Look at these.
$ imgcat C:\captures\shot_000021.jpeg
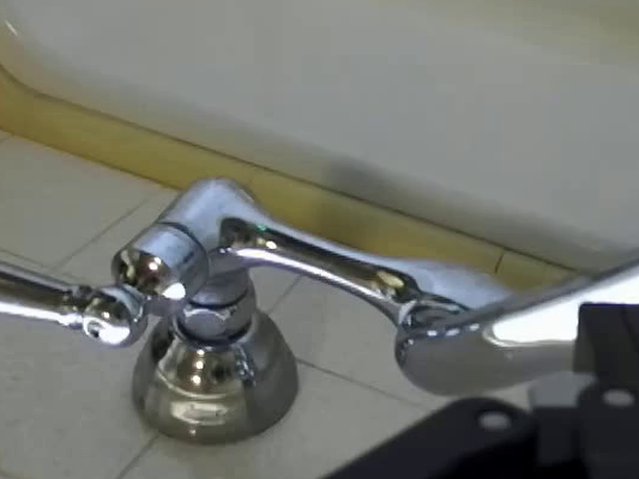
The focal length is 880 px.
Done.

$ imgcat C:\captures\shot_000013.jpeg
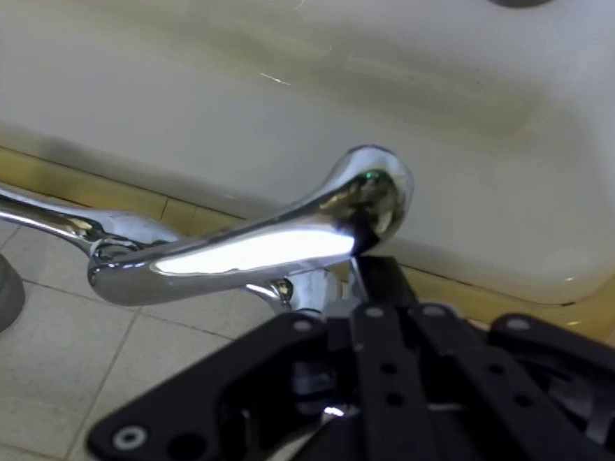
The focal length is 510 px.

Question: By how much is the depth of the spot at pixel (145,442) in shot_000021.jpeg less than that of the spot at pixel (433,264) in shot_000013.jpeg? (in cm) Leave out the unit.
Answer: 6.8

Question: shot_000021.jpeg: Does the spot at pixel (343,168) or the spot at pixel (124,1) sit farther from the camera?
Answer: spot at pixel (124,1)

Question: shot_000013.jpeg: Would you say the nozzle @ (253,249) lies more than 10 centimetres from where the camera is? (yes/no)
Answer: yes

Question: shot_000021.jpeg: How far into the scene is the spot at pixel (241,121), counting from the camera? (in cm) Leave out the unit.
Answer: 52.8

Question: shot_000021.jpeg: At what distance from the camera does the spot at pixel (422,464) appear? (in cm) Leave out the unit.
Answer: 10.8

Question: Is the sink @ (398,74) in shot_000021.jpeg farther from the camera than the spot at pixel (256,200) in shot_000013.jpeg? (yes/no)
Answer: yes

